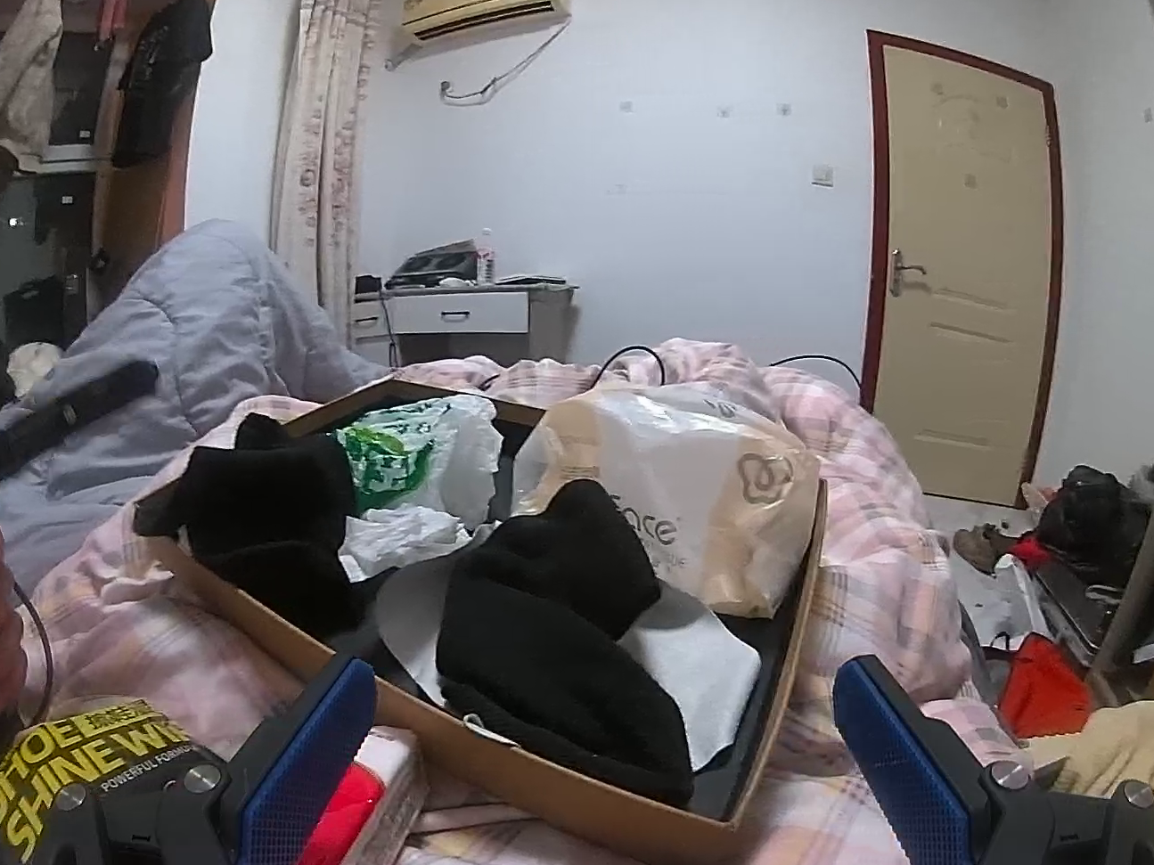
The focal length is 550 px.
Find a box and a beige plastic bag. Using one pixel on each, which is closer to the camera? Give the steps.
Box: pixel (694, 840), depth ≈ 11.6 cm
Beige plastic bag: pixel (715, 486), depth ≈ 23.0 cm
Comparison: 11.6 < 23.0
Answer: box
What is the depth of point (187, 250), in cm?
49.1
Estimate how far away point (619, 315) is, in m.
2.204
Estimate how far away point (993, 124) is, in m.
1.418
